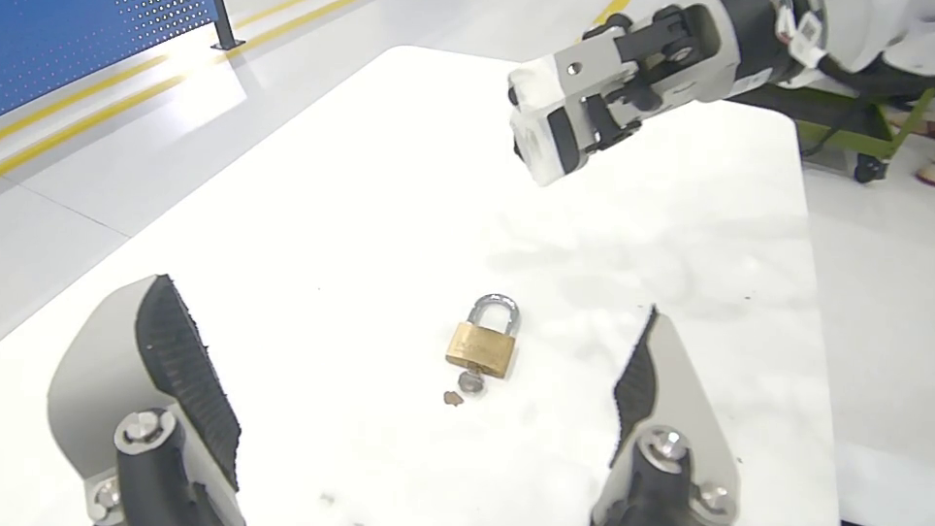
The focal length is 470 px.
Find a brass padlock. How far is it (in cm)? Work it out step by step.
Pixel: (478, 347)
Edge pixels: (462, 324), (514, 341)
Size in the image = √((514 − 462)² + (341 − 324)²) = 55 px
Actual size ≈ 4.0 cm
Distance = focal length × actual size / size in the image = 470 × 4.0 / 55 = 34.2 cm
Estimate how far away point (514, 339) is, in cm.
34.1
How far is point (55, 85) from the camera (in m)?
1.829
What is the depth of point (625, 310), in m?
0.374
